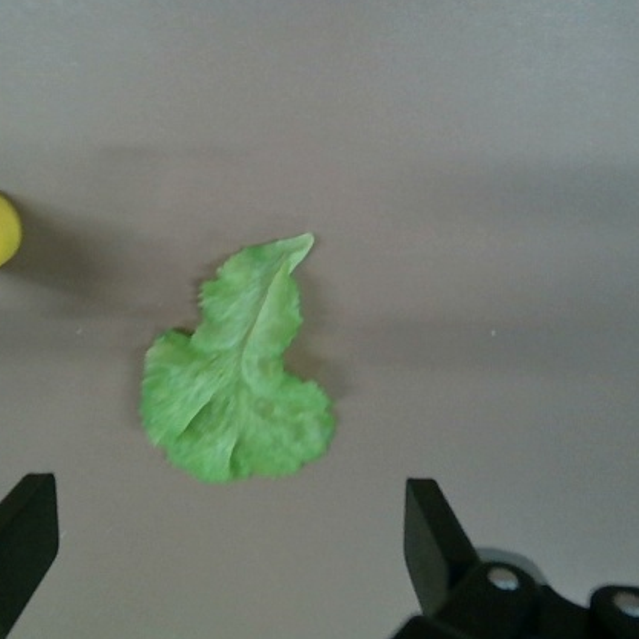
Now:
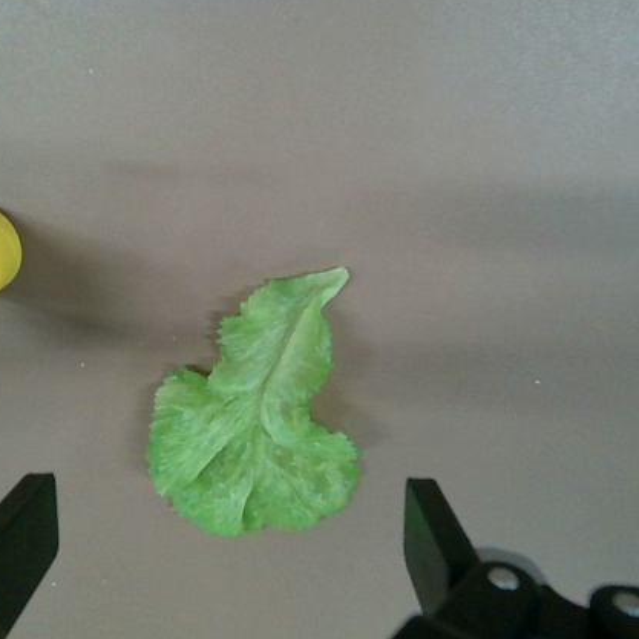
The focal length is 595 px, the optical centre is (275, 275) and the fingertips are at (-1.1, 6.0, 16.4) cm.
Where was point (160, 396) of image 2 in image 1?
[149, 356]
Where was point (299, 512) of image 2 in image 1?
[281, 459]
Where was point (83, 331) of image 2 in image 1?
[78, 300]
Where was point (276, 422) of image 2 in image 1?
[254, 375]
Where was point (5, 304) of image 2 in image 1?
[6, 277]
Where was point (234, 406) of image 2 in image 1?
[217, 363]
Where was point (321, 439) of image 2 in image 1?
[294, 388]
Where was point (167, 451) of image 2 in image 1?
[158, 404]
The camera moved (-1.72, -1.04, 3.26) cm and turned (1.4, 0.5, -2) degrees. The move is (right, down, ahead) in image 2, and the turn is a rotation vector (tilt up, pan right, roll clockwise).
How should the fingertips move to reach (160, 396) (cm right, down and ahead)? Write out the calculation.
In image 1: (149, 356)
Lens distortion: small
With the camera's turn undone = (149, 356) rotated by (-1.4, -0.5, 2) degrees = (140, 366)
Shift in y = 366 - 396 = -30 px
Pixels from centre = 366 - 275 = 91 px
Depth = (focal length × move down - pixels from centre × move ahead) / shift = (595 × (-1.04) - 91 × 3.26) / (-30) = (-618.8 - 296.66) / (-30) = -915.46 / (-30) = 30.5 cm
Right of the camera = (x - centre x) × depth / focal length = (160 - 275) × 30.5 / 595 = -5.9 cm
Down from the camera = (y - centre y) × depth / focal length = (396 - 275) × 30.5 / 595 = 6.2 cm
From the fingertips = (right, down, depth) - fingertips = (-5.9, 6.2, 30.5) - (-1.1, 6.0, 16.4) = (-4.8, 0.2, 14.1) cm
Would closing now pinch that exact spot? no
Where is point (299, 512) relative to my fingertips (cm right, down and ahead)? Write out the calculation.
In image 1: (281, 459)
Lens distortion: small
With the camera's turn undone = (281, 459) rotated by (-1.4, -0.5, 2) degrees = (269, 475)
Shift in y = 475 - 512 = -37 px
Pixels from centre = 475 - 275 = 200 px
Depth = (focal length × move down - pixels from centre × move ahead) / shift = (595 × (-1.04) - 200 × 3.26) / (-37) = (-618.8 - 652) / (-37) = -1270.8 / (-37) = 34.3 cm
Right of the camera = (x - centre x) × depth / focal length = (299 - 275) × 34.3 / 595 = 1.4 cm
Down from the camera = (y - centre y) × depth / focal length = (512 - 275) × 34.3 / 595 = 13.7 cm
From the fingertips = (right, down, depth) - fingertips = (1.4, 13.7, 34.3) - (-1.1, 6.0, 16.4) = (2.5, 7.7, 17.9) cm
Would closing now pinch that exact spot? no
